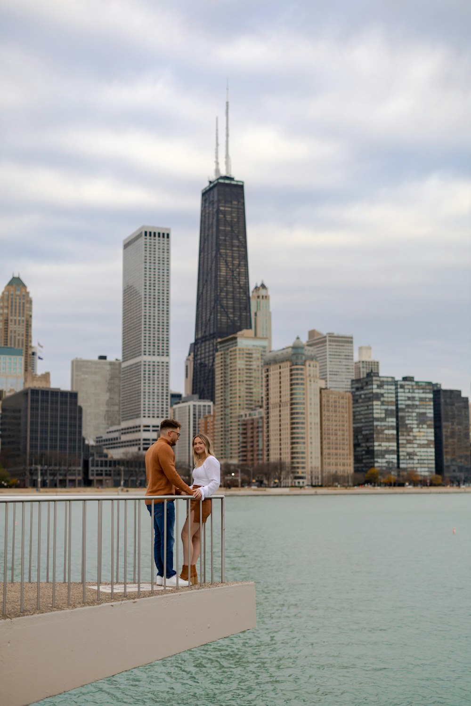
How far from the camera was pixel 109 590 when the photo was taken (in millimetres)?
10281

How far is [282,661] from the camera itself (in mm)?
19438

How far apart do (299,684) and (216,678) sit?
190 centimetres

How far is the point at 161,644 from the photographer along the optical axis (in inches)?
375

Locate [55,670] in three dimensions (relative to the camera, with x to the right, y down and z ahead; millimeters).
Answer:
(-1905, 3364, 8328)

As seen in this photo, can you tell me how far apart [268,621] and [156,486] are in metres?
15.4

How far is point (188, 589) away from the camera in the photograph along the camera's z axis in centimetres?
1047

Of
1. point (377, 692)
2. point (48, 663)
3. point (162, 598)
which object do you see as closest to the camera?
point (48, 663)

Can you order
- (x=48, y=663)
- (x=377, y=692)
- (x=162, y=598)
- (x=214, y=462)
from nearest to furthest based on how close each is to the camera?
(x=48, y=663)
(x=162, y=598)
(x=214, y=462)
(x=377, y=692)

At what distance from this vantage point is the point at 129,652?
9.11 metres

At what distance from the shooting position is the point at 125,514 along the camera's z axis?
10.7 m

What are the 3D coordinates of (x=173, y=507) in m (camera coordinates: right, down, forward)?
(-0.88, 2.19, 11.13)

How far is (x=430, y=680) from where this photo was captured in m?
17.8

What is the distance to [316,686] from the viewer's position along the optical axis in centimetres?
1698

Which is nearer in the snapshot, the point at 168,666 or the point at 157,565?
the point at 157,565

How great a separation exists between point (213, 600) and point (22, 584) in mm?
2835

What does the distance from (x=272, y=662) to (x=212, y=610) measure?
32.8 ft

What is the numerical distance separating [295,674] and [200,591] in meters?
9.08

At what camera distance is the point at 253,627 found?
10.8 m

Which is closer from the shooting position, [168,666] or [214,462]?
[214,462]

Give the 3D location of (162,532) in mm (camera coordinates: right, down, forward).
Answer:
(-1029, 2542, 11141)

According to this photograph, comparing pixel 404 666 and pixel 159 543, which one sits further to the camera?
pixel 404 666

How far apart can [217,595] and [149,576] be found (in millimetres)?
25904
